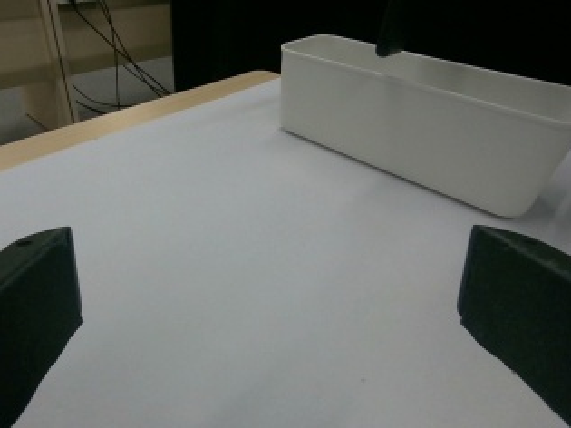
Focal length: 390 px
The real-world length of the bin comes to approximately 10 inches.
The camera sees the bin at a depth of 13 inches.
